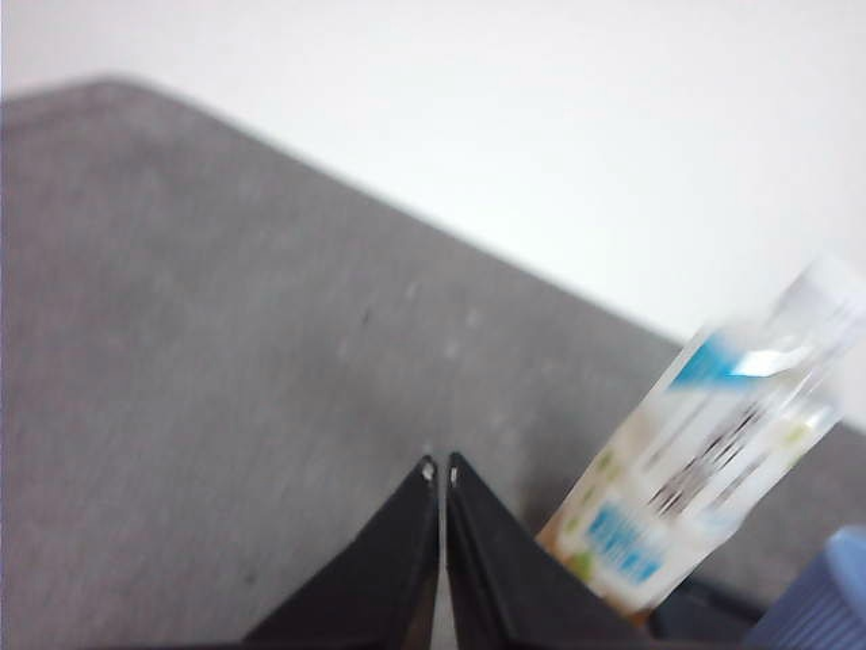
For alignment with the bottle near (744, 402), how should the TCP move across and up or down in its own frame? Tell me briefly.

Move 11.5 centimetres to the right and 4.0 centimetres down.

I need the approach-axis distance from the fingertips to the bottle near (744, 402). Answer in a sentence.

Projected onto the approach axis, the distance from the fingertips to the bottle near (744, 402) comes to 10.7 centimetres.

